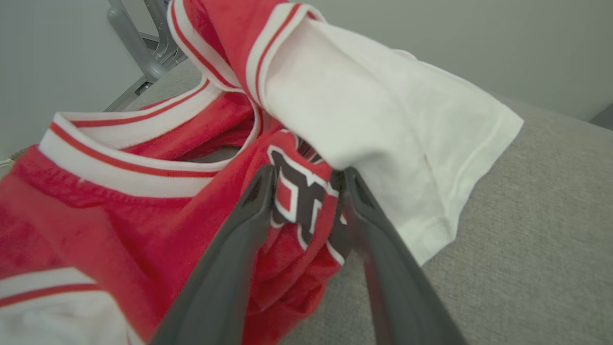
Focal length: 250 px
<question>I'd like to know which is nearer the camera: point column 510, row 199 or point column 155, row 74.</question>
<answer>point column 510, row 199</answer>
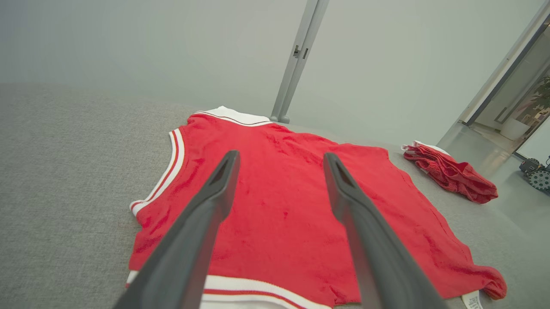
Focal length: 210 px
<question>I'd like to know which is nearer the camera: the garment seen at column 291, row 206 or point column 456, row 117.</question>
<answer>garment seen at column 291, row 206</answer>
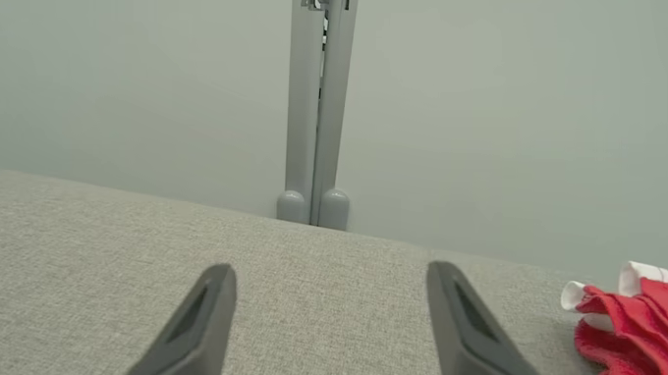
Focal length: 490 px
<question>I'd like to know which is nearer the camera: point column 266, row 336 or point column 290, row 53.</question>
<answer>point column 266, row 336</answer>
